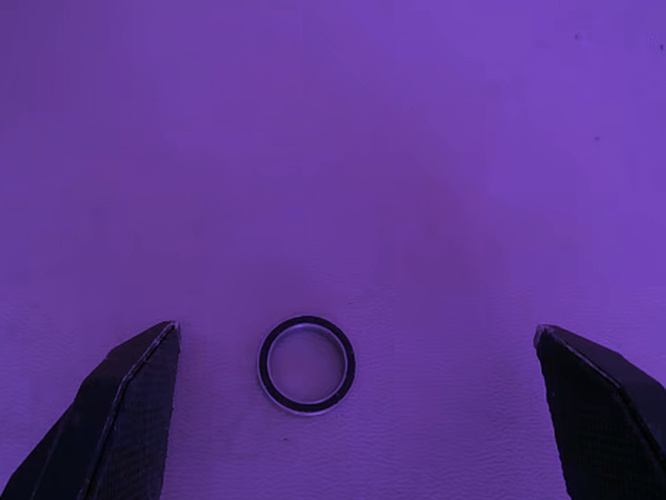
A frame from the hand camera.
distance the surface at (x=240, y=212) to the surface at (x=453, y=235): 47 mm
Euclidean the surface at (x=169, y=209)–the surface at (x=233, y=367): 37 mm
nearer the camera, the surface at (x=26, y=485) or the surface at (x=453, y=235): the surface at (x=26, y=485)
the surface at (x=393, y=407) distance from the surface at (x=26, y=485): 66 mm
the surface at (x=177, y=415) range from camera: 103 mm
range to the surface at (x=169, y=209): 120 mm
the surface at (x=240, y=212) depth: 122 mm
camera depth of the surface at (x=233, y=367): 108 mm
